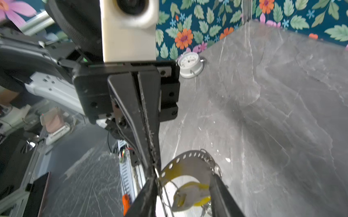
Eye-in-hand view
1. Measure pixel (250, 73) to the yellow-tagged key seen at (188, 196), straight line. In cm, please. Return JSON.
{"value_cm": 51.0}
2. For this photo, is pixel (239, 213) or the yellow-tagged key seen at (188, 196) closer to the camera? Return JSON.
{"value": "pixel (239, 213)"}
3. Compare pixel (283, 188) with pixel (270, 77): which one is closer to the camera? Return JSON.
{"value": "pixel (283, 188)"}
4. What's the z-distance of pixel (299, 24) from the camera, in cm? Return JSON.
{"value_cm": 52.4}
